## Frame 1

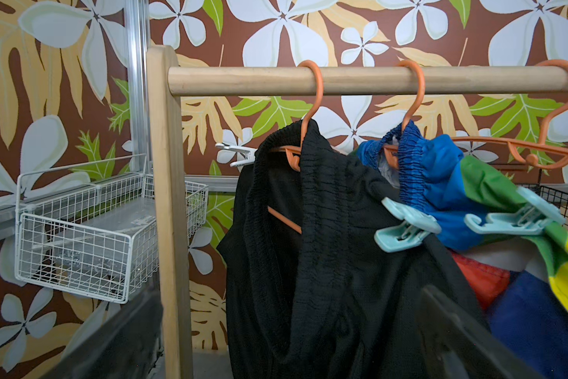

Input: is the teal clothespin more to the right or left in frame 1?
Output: right
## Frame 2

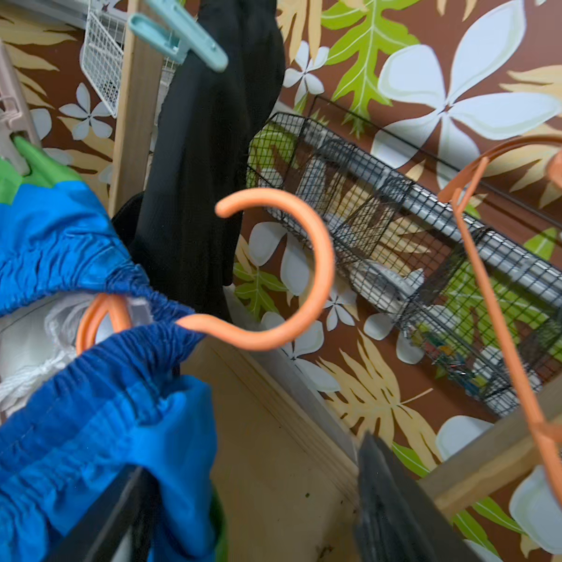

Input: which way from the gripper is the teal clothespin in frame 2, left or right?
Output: left
